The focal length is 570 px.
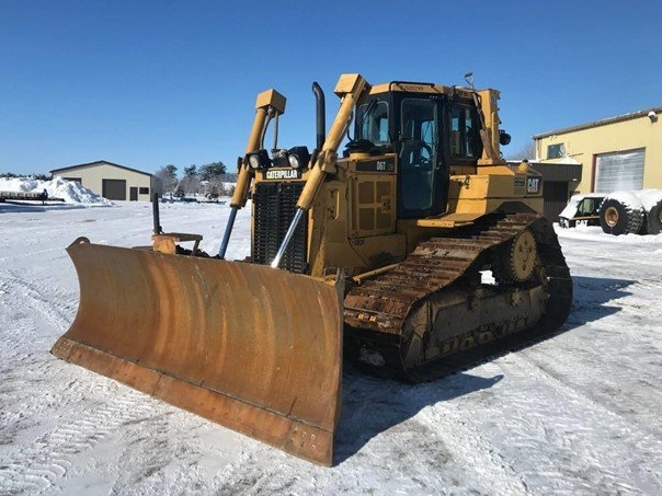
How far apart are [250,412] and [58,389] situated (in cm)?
181

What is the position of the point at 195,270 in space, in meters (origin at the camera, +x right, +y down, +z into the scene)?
(-1.10, 0.19, 4.59)

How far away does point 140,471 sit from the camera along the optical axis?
337 cm

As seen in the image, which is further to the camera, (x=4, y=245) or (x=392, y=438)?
(x=4, y=245)

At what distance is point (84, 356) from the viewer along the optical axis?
5.28 m

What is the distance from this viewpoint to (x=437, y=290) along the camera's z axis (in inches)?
202

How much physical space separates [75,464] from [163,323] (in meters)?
1.68

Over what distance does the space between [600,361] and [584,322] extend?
1.83 m

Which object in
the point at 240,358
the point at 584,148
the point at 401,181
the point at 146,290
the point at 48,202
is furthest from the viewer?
the point at 48,202

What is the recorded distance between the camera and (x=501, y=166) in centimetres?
683

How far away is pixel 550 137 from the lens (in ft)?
116

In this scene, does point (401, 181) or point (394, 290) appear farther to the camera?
point (401, 181)

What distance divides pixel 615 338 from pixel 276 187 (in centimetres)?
426

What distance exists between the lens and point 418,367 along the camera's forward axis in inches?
204

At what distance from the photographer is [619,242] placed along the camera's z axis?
18.5 meters

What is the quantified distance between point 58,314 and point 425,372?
4.73 metres

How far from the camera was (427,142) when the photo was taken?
6328mm

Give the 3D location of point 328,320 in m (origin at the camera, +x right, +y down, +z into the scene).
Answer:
(-0.02, 0.48, 3.80)

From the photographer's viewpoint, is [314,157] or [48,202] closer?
[314,157]

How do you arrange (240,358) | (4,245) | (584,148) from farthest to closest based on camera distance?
(584,148), (4,245), (240,358)

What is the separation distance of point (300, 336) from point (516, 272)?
3236 millimetres

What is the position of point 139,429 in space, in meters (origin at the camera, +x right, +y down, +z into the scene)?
(-1.33, 1.26, 3.93)

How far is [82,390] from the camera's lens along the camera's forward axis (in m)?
4.65
